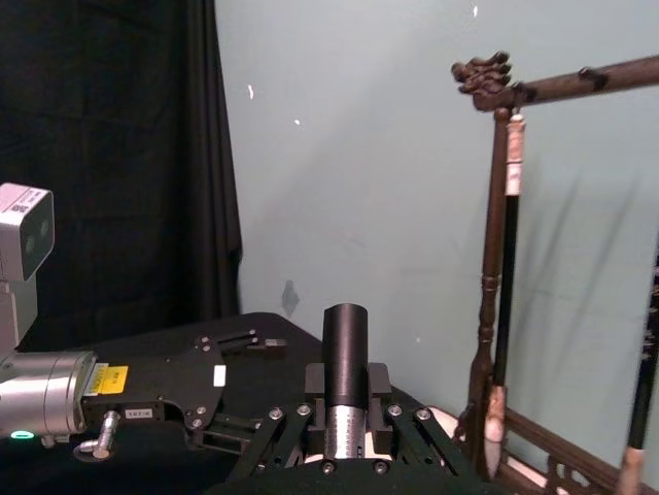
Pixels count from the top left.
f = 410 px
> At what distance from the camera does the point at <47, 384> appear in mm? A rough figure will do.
267 millimetres
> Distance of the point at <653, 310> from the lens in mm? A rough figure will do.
207 millimetres
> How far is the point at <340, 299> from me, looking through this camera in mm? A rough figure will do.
642 millimetres
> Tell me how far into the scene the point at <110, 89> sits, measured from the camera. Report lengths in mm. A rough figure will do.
788 millimetres
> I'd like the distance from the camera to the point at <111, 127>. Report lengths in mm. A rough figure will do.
798 millimetres
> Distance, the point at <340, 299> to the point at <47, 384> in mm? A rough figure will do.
428 millimetres
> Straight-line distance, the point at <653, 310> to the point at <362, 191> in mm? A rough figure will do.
398 millimetres
